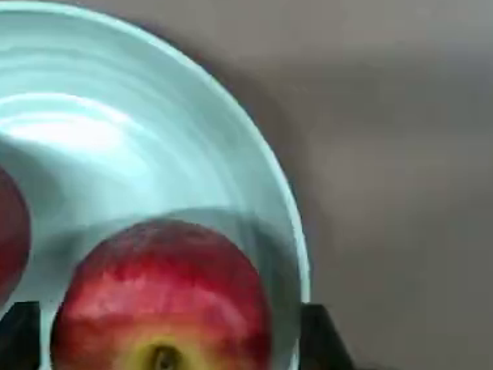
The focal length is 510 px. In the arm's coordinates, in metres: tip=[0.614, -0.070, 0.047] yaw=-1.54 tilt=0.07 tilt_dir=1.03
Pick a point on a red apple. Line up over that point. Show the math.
Red apple: at (162, 335)
Where the gripper would land: (171, 316)
Gap right in the picture ≈ -0.001 m
Gap up in the picture ≈ 0.002 m
Picture right, in the arm's axes = (cos(yaw), sin(yaw)) = (cos(-1.54), sin(-1.54)) = (0.031, -1.000)
Picture up, in the arm's axes = (-sin(yaw), cos(yaw)) = (1.000, 0.031)
Move = gap right * picture right + gap up * picture up = -0.001 * (0.031, -1.000) + 0.002 * (1.000, 0.031) = (0.002, 0.001) m
Goal = tip + move = (0.614, -0.070) + (0.002, 0.001) = (0.616, -0.069) m
Length of the move = sqrt(0.002^2 + 0.001^2) = 0.002 m
Lined up before moving (within 0.02 m)? 0.002 < 0.02, so yes
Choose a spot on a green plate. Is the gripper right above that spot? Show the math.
Green plate: at (115, 132)
Where the gripper would land: (171, 316)
Gap right in the picture ≈ -0.025 m
Gap up in the picture ≈ 0.055 m
Picture right, in the arm's axes = (cos(yaw), sin(yaw)) = (cos(-1.54), sin(-1.54)) = (0.031, -1.000)
Picture up, in the arm's axes = (-sin(yaw), cos(yaw)) = (1.000, 0.031)
Move = gap right * picture right + gap up * picture up = -0.025 * (0.031, -1.000) + 0.055 * (1.000, 0.031) = (0.054, 0.027) m
Goal = tip + move = (0.614, -0.070) + (0.054, 0.027) = (0.668, -0.043) m
Length of the move = sqrt(0.054^2 + 0.027^2) = 0.060 m
Lined up (within 0.02 m)? 0.060 >= 0.02, so no
